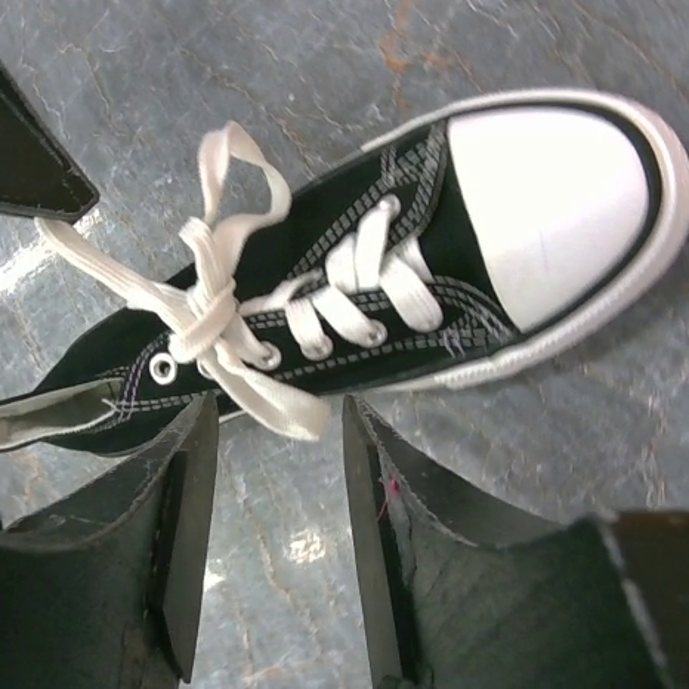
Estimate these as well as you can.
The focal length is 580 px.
What direction, left or right, puts the gripper in line with the shoe located at [488, 231]? Reply in plain English.

I'd say right.

Measured only along the gripper's pointing direction, how far away from the fingertips is the shoe located at [488, 231]? Reply in plain English.

47 mm in the pointing direction.

Exercise: find the lateral displacement from the fingertips to the toe cap located at [550, 178]. Reply in plain English.

75 mm to the right.

